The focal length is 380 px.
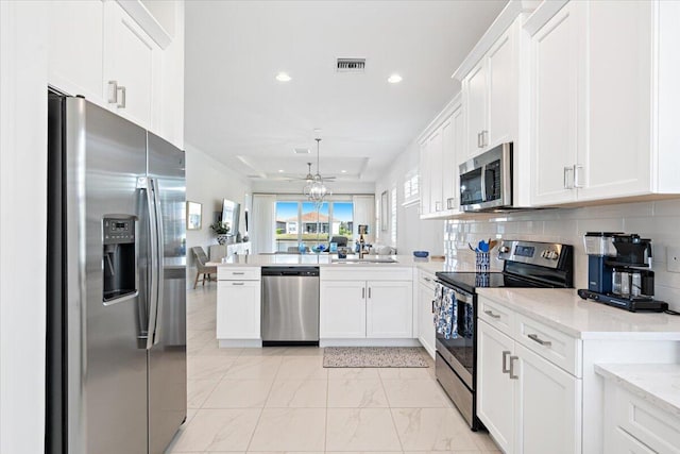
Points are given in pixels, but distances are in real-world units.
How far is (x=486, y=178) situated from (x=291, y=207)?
35.1ft

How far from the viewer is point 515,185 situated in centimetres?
221

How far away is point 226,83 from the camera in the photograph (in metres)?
4.07

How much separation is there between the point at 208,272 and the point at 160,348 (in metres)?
6.09

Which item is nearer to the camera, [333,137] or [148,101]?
[148,101]

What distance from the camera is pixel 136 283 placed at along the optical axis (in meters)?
1.68

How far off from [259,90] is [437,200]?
231cm

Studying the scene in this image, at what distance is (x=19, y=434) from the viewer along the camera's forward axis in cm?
105

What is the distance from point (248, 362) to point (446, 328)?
6.44 ft

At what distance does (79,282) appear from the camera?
4.24ft

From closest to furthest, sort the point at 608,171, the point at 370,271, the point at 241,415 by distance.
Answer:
1. the point at 608,171
2. the point at 241,415
3. the point at 370,271

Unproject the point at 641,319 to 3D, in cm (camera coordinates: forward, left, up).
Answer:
(149, -118, -36)

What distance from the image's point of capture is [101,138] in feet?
4.58

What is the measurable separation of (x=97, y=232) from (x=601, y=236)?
2.16m

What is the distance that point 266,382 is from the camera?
3.13 meters

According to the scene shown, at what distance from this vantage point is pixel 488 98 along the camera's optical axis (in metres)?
2.56

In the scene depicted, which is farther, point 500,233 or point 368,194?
point 368,194

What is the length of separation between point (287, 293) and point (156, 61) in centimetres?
247

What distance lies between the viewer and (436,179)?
12.6 feet

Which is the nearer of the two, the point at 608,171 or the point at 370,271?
the point at 608,171

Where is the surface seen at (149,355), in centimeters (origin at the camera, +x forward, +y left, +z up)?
(180, 90, -61)

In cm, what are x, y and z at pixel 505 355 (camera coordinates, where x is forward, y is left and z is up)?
(190, -82, -64)

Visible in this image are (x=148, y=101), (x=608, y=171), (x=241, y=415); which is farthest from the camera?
(x=241, y=415)
